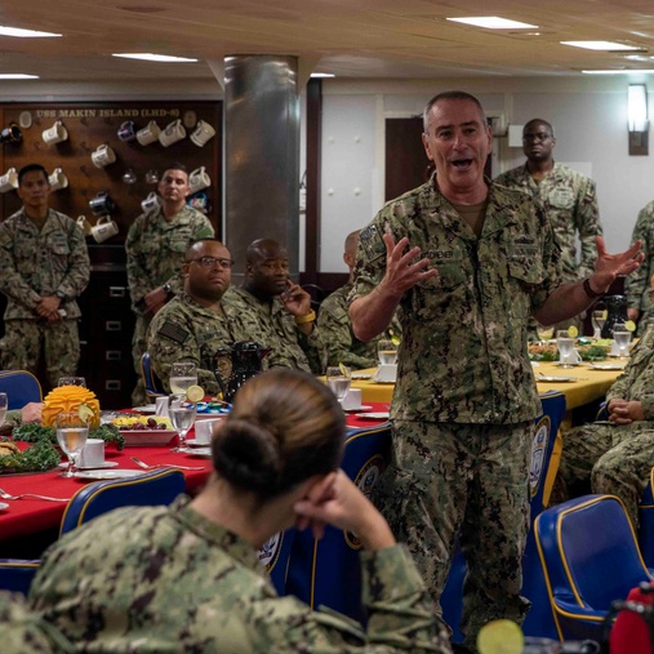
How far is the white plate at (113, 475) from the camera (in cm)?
438.3
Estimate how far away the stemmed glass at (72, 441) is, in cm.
443.0
